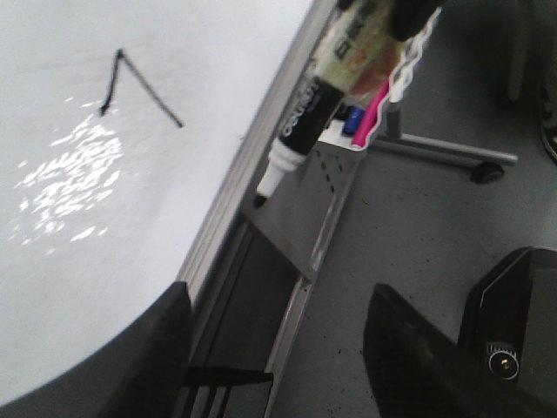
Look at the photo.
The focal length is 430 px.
### At what distance from the camera does the spot at pixel <138, 134> appear? [inches] Digits only.
10.6

### At what distance from the camera does the spot at pixel <420, 377> appear? [inches] Digits only.
3.1

### At what distance from the camera does the spot at pixel <6, 252> appear? [inches] Digits only.
9.0

### At what distance from the camera does the spot at pixel <283, 149> appear? [inches] Digits only.
6.5

### At what distance from the camera does the spot at pixel <56, 299> appear? [inches] Digits only.
9.4

### At what distance from the camera does the spot at pixel <474, 117> appear? [inches] Digits only.
44.9

